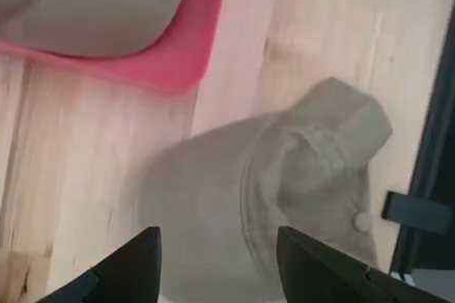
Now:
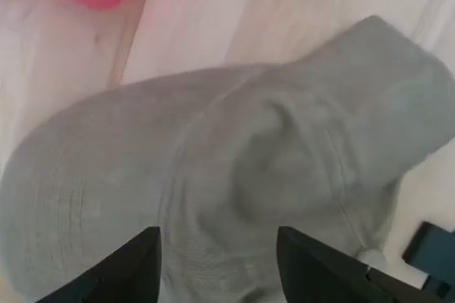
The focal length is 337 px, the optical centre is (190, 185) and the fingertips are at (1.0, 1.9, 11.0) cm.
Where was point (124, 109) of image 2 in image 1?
[202, 150]
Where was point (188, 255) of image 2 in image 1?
[269, 225]
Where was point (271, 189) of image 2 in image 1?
[300, 180]
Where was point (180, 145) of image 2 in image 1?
[245, 165]
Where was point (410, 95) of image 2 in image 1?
[363, 118]
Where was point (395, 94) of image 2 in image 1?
[354, 118]
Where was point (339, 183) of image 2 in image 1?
[336, 169]
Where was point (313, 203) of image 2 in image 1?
[324, 184]
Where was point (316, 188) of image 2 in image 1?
[324, 175]
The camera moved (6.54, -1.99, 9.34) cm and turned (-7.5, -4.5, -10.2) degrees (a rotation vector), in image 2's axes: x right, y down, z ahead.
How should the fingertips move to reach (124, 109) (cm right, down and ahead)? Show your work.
Match in image 1: (202, 150)
Lens distortion: small
With the camera's turn undone = (202, 150) rotated by (7.5, 4.5, 10.2) degrees = (239, 110)
Parallax in x = 239 − 124 = 115 px
Pixels from centre = 239 − 190 = 49 px
Depth = (focal length × move right − pixels from centre × move ahead) ÷ parallax = (337 × 6.54 − 49 × 9.34) ÷ 115 = (2203.98 − 457.66) ÷ 115 = 1746.32 ÷ 115 = 15.2 cm
Right of the camera = (x − centre x) × depth ÷ focal length = (124 − 190) × 15.2 ÷ 337 = -3.0 cm
Down from the camera = (y − centre y) × depth ÷ focal length = (109 − 185) × 15.2 ÷ 337 = -3.4 cm
From the fingertips = (right, down, depth) − fingertips = (-3.0, -3.4, 15.2) − (1.0, 1.9, 11.0) = (-4.0, -5.3, 4.2) cm
Would closing now pinch that exact spot? no
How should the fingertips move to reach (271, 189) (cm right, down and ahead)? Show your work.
Match in image 1: (300, 180)
Lens distortion: small
With the camera's turn undone = (300, 180) rotated by (7.5, 4.5, 10.2) degrees = (334, 158)
Parallax in x = 334 − 271 = 63 px
Pixels from centre = 334 − 190 = 144 px
Depth = (focal length × move right − pixels from centre × move ahead) ÷ parallax = (337 × 6.54 − 144 × 9.34) ÷ 63 = (2203.98 − 1344.96) ÷ 63 = 859.02 ÷ 63 = 13.6 cm
Right of the camera = (x − centre x) × depth ÷ focal length = (271 − 190) × 13.6 ÷ 337 = 3.3 cm
Down from the camera = (y − centre y) × depth ÷ focal length = (189 − 185) × 13.6 ÷ 337 = 0.2 cm
From the fingertips = (right, down, depth) − fingertips = (3.3, 0.2, 13.6) − (1.0, 1.9, 11.0) = (2.3, -1.7, 2.6) cm
Would closing now pinch that exact spot? no
